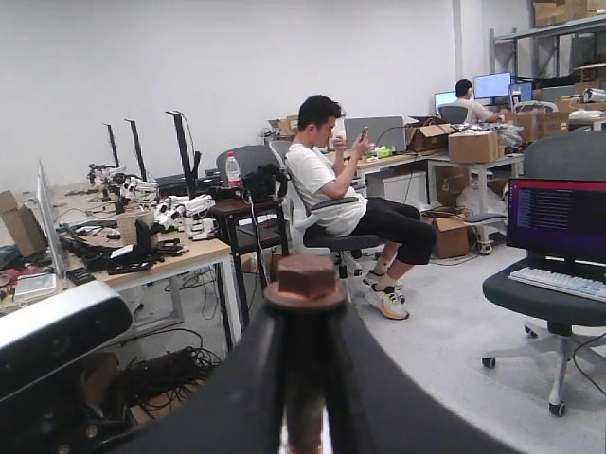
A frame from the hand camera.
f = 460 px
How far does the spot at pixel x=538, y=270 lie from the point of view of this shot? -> 191.7 centimeters
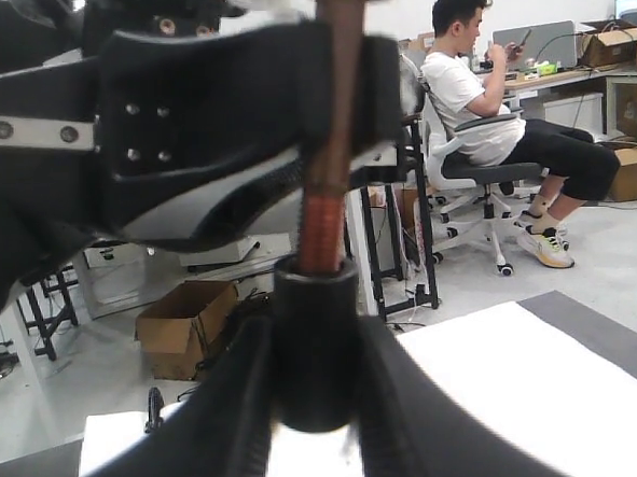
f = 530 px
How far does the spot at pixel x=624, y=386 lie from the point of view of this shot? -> 58.3 centimeters
